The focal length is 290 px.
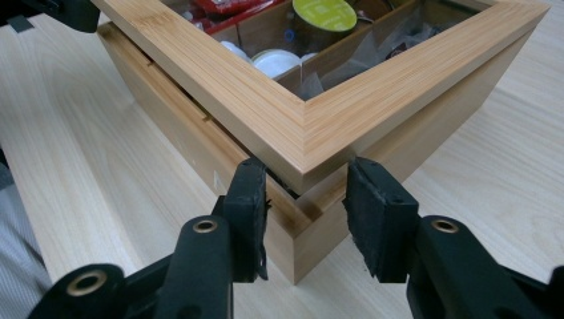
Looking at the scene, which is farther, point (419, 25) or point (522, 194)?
point (419, 25)

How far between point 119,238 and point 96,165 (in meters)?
0.074

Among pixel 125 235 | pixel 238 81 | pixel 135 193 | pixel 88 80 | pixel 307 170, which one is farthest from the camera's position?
pixel 88 80

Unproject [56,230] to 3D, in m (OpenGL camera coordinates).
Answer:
(-0.156, -0.050, -0.199)

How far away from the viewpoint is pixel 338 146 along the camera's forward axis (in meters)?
0.089

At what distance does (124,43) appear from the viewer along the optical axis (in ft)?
0.673

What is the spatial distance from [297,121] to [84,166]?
0.215 metres

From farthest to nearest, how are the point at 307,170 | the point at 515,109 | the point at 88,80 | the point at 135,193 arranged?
the point at 88,80 → the point at 515,109 → the point at 135,193 → the point at 307,170

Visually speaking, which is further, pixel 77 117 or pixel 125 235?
pixel 77 117

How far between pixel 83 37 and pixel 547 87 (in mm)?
511

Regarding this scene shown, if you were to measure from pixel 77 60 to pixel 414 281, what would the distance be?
0.395 m

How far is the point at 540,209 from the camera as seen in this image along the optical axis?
0.639 ft

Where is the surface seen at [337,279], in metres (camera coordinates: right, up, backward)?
(0.033, -0.072, -0.172)

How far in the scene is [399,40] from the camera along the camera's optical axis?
0.224 m

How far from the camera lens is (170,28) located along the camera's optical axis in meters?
0.149

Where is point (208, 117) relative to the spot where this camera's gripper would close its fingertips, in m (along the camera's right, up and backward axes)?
(-0.047, 0.028, -0.039)

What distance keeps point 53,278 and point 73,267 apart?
1.2 cm

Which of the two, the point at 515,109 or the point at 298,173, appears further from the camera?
the point at 515,109

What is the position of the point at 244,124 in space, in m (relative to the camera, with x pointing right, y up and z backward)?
(-0.012, 0.011, -0.094)

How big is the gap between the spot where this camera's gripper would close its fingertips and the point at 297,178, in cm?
2.6

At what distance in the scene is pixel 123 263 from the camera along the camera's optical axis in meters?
0.183

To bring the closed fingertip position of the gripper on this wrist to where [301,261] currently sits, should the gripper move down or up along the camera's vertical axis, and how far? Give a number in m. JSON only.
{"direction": "down", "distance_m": 0.042}

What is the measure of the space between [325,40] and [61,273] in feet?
0.792

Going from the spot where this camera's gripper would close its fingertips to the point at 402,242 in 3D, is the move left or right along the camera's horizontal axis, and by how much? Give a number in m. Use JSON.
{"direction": "right", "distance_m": 0.021}

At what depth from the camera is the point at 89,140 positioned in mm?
250

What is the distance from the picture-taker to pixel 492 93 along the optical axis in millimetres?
266

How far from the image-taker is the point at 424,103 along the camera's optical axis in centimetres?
11.7
